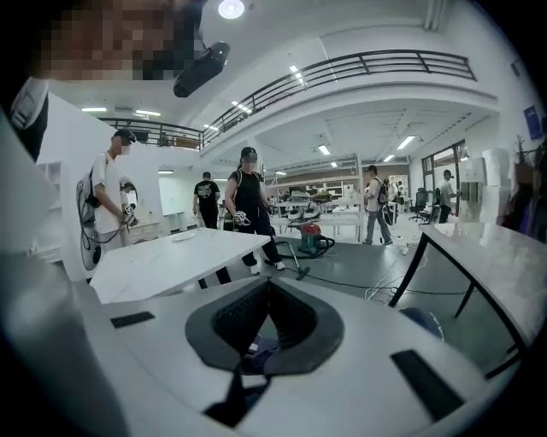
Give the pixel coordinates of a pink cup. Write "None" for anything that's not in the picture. None
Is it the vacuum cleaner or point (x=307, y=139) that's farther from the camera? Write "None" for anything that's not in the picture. point (x=307, y=139)
